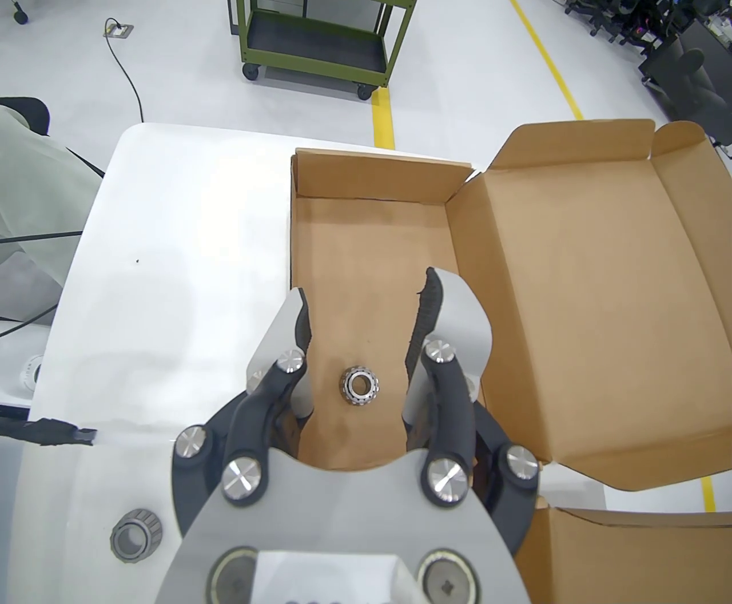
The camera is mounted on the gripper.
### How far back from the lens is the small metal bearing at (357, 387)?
roughly 273 mm

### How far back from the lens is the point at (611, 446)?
roughly 215 mm

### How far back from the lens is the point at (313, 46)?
roughly 1136 mm

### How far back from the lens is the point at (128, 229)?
roughly 292 mm

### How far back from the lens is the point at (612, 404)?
roughly 224 mm

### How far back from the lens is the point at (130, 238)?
roughly 289 mm

